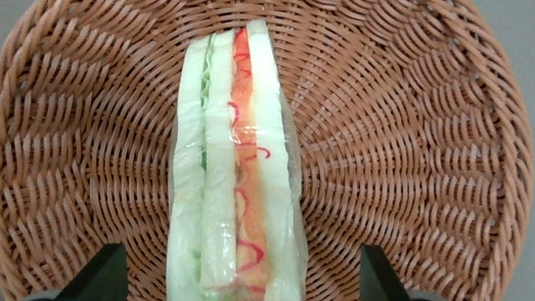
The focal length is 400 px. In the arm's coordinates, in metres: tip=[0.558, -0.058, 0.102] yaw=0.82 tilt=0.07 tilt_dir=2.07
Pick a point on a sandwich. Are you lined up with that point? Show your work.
Sandwich: at (233, 190)
Spot straight below the gripper: (246, 251)
Gap right in the picture: about -0.004 m
Gap up in the picture: about 0.028 m
Picture right, in the arm's axes = (cos(yaw), sin(yaw)) = (cos(0.82), sin(0.82)) = (0.682, 0.731)
Picture up, in the arm's axes = (-sin(yaw), cos(yaw)) = (-0.731, 0.682)
Move = gap right * picture right + gap up * picture up = -0.004 * (0.682, 0.731) + 0.028 * (-0.731, 0.682) = (-0.023, 0.016) m
Target = tip + move = (0.558, -0.058) + (-0.023, 0.016) = (0.535, -0.042) m
Length of the move = sqrt((-0.023)^2 + 0.016^2) = 0.028 m
Lined up (within 0.02 m)? 0.028 >= 0.02, so no
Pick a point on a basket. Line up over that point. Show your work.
Basket: at (406, 78)
Spot straight below the gripper: (246, 251)
Gap right in the picture: about 0.096 m
Gap up in the picture: about 0.070 m
Picture right, in the arm's axes = (cos(yaw), sin(yaw)) = (cos(0.82), sin(0.82)) = (0.682, 0.731)
Picture up, in the arm's axes = (-sin(yaw), cos(yaw)) = (-0.731, 0.682)
Move = gap right * picture right + gap up * picture up = 0.096 * (0.682, 0.731) + 0.070 * (-0.731, 0.682) = (0.014, 0.118) m
Target = tip + move = (0.558, -0.058) + (0.014, 0.118) = (0.572, 0.060) m
Length of the move = sqrt(0.014^2 + 0.118^2) = 0.119 m
Lined up already (within 0.02 m)? 0.119 >= 0.02, so no
